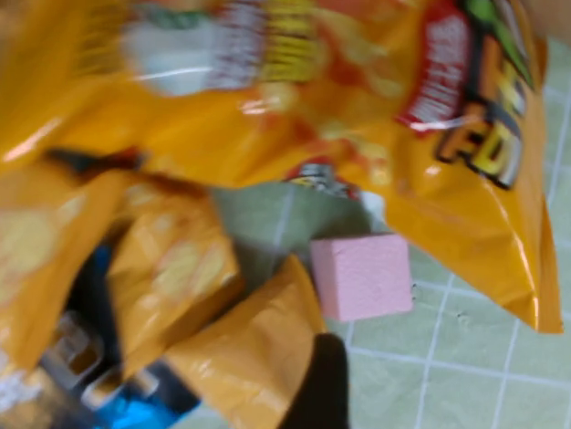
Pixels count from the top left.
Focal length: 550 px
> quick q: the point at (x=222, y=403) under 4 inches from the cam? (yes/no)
no
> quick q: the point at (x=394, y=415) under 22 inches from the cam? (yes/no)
yes
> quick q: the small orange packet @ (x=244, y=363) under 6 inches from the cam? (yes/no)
no
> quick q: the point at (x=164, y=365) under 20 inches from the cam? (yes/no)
yes
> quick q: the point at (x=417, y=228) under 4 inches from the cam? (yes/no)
no
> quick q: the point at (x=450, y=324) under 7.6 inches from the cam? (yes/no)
no
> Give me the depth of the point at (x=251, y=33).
7.3 inches
